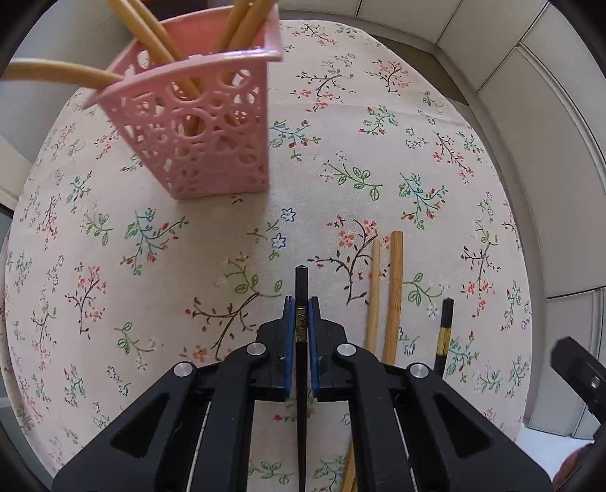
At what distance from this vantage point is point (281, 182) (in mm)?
153

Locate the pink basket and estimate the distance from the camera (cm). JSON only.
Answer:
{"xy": [212, 136], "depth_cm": 9.1}

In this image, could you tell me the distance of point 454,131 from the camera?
195 millimetres

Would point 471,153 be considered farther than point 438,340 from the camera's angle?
Yes

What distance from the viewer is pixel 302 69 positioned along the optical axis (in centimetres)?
18.2

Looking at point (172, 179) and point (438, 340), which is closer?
point (172, 179)

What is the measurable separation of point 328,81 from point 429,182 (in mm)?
134

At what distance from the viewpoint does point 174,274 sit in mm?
130

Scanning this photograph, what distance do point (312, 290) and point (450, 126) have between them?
234mm

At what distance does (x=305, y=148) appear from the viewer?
0.162 m

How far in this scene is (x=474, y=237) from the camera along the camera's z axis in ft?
0.533

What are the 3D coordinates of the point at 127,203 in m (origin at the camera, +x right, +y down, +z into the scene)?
(-0.132, -0.033, 0.136)

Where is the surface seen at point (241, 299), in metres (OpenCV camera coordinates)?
(-0.036, 0.031, 0.132)

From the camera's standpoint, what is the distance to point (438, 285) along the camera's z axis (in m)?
0.148

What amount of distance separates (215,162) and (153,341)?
4.55 inches

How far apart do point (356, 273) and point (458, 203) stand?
0.119 meters

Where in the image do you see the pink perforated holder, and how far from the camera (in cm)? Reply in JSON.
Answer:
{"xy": [197, 125], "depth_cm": 8.3}

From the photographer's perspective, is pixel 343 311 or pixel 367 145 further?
pixel 367 145

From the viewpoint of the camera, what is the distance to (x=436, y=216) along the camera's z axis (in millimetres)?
162

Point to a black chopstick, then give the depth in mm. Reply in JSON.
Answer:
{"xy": [302, 287], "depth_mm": 129}
